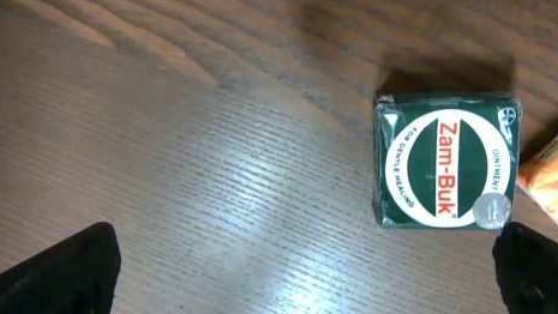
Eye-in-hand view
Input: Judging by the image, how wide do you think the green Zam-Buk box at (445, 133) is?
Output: I'd put it at 6.2 centimeters.
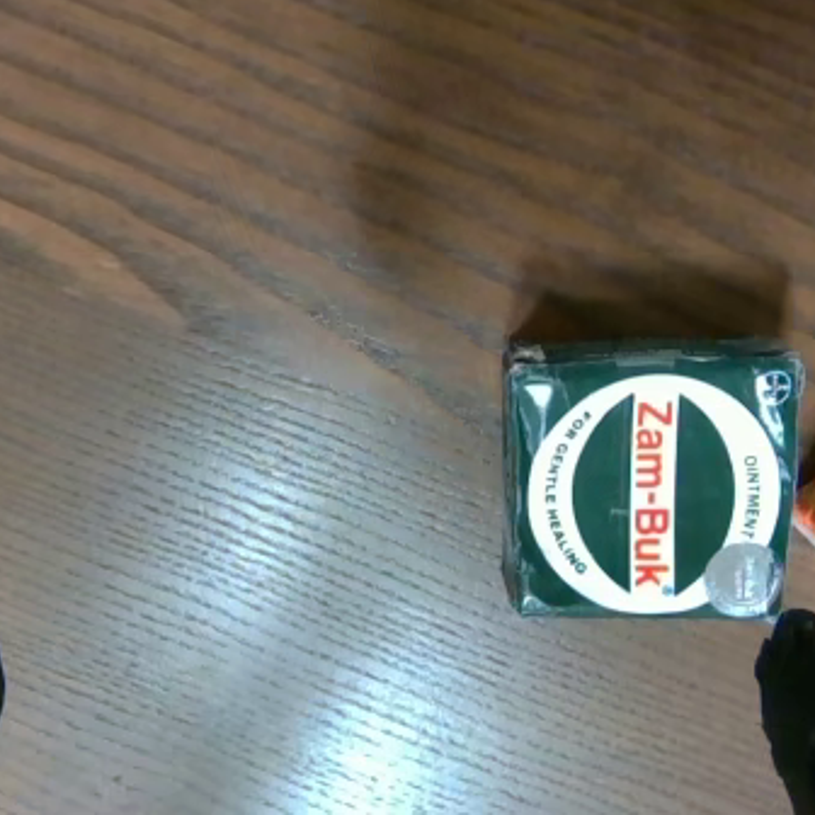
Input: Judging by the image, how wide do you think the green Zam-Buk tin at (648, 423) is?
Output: I'd put it at 6.2 centimeters.
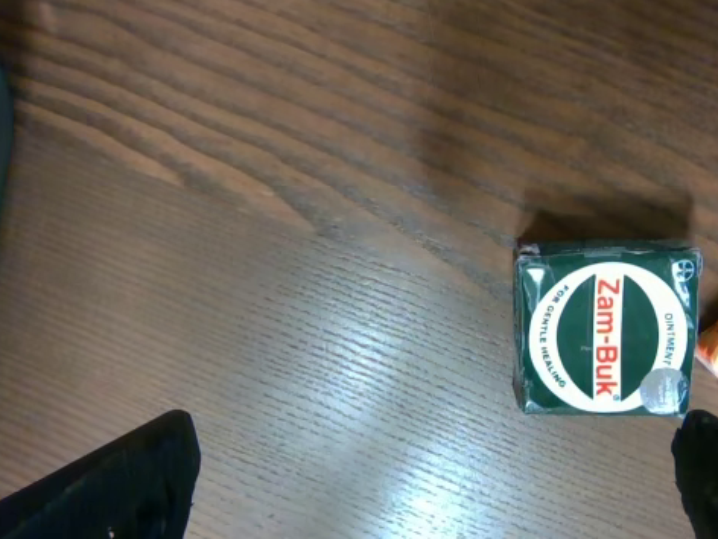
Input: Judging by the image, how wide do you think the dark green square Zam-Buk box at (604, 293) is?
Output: I'd put it at 6.2 centimeters.
